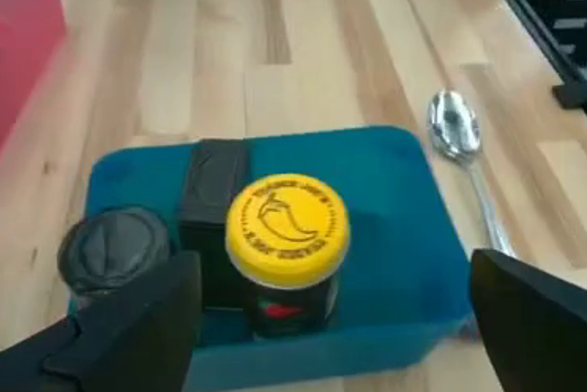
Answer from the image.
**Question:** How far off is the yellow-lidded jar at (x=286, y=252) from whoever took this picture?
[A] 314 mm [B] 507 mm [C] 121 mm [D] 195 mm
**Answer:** D

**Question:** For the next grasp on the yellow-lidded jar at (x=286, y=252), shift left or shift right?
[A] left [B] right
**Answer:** A

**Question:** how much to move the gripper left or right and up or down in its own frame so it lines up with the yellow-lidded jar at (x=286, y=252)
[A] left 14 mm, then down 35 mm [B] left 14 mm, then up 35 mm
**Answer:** A

